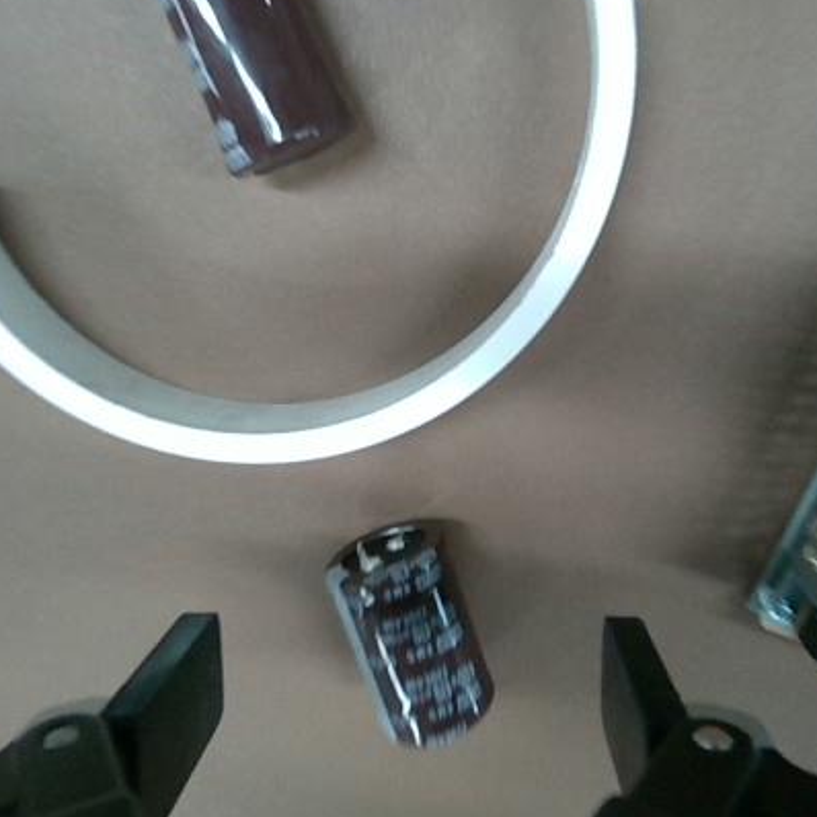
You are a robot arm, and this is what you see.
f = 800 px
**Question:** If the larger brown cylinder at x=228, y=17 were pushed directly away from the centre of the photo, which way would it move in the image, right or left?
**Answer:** Left

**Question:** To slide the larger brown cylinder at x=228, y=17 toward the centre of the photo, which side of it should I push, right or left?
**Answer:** Left

